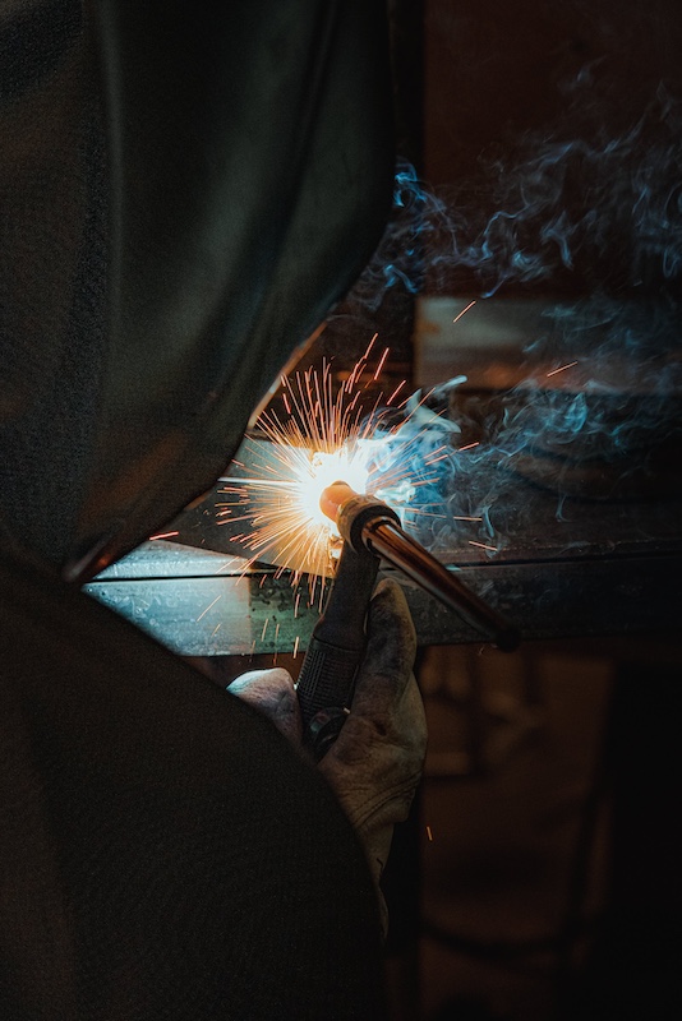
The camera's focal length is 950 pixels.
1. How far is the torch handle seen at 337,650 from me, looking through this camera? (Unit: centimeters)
About 67.3 centimeters.
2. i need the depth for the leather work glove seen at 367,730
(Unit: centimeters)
67.3 centimeters, roughly.
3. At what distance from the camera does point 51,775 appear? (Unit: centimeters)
46.4 centimeters or so.
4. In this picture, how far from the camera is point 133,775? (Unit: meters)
It's 0.482 meters away.
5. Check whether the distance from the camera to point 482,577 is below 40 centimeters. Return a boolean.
False
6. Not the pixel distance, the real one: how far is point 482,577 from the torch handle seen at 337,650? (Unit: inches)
I get 9.1 inches.
